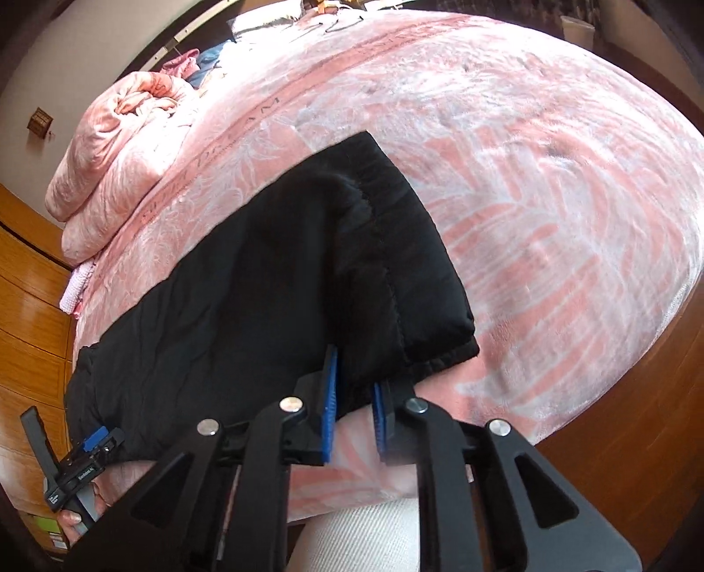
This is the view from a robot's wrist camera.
Is pixel (253, 503) more in the foreground than pixel (273, 393)? Yep
Is pixel (363, 202) more in the foreground than pixel (457, 307)? Nope
Is pixel (284, 182) more in the foreground than pixel (403, 100)? Yep
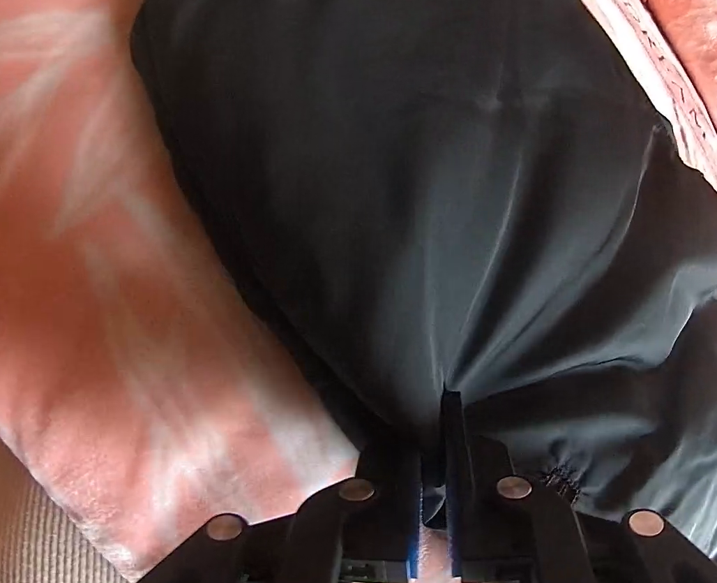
Is pixel (628, 292) more in the foreground than pixel (228, 128)? Nope
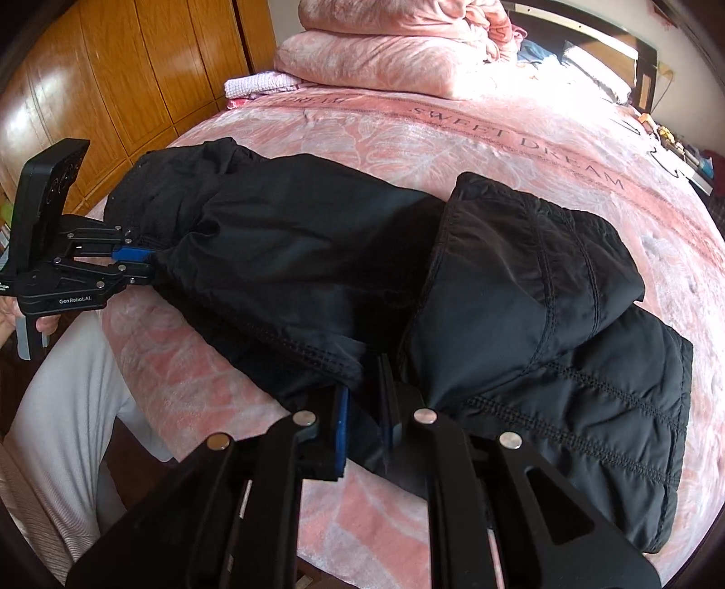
Is pixel (501, 152) more in the foreground than pixel (189, 215)? Nope
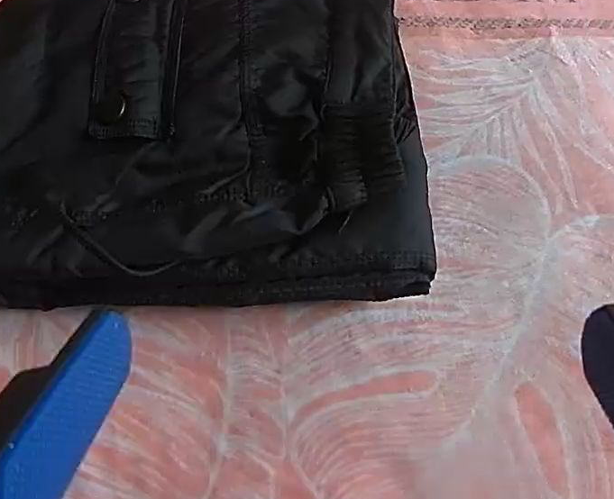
Is pixel (176, 239) more in the foreground than pixel (218, 331)? Yep
